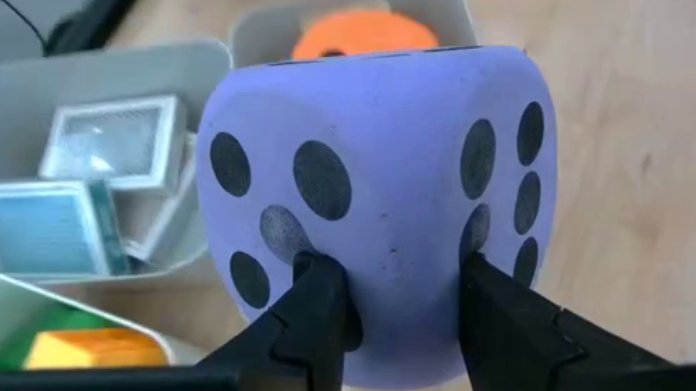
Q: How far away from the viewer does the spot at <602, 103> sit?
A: About 0.303 metres.
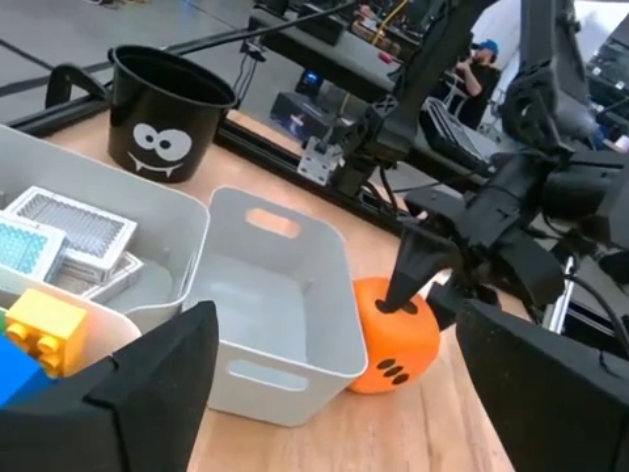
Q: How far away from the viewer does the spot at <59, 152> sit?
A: About 0.343 metres.
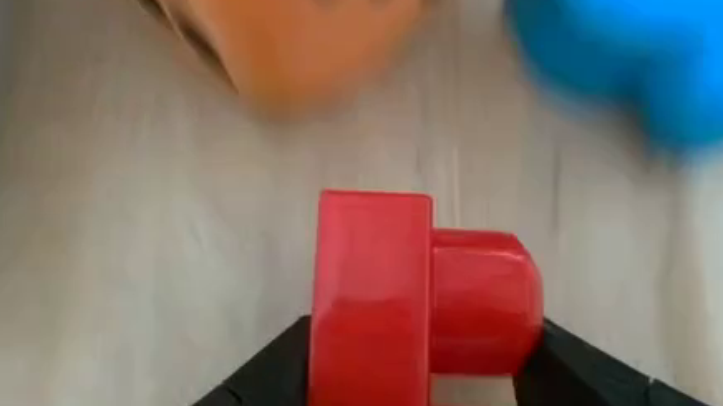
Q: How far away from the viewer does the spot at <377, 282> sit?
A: About 0.086 metres.
